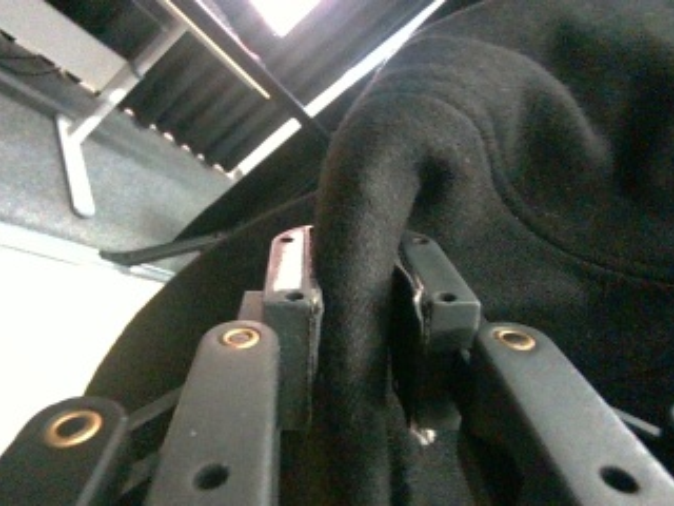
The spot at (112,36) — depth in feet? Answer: ~5.4 ft
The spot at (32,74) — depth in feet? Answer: ~5.3 ft
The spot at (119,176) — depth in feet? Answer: ~5.5 ft
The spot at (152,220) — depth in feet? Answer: ~5.5 ft
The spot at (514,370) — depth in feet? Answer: ~0.2 ft
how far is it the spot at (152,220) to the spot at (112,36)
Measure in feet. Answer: ~2.3 ft
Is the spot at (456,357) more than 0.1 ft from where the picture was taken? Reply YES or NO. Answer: YES
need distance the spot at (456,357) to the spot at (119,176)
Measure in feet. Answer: ~6.0 ft
